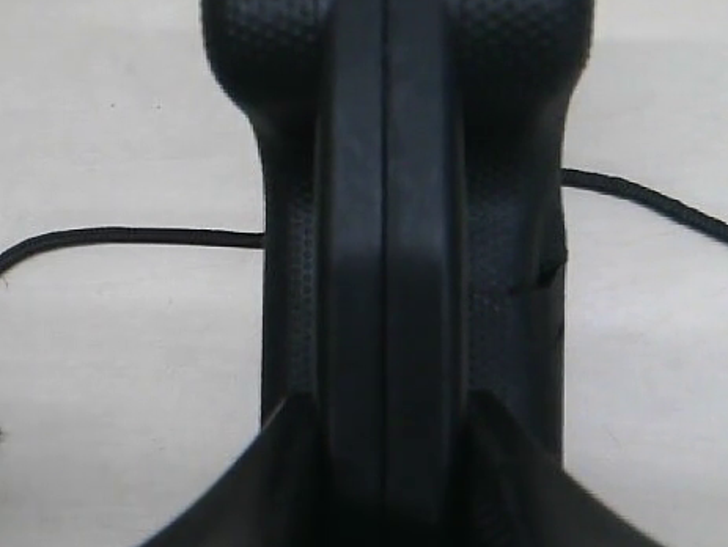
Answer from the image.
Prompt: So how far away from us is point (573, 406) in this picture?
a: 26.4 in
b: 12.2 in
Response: b

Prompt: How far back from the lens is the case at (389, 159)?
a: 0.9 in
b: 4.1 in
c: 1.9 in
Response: b

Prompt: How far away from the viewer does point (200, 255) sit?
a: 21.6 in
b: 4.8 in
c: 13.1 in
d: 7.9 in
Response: c

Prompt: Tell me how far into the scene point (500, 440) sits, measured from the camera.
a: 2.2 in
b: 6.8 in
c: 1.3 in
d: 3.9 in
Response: d

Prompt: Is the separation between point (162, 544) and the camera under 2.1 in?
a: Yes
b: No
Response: b

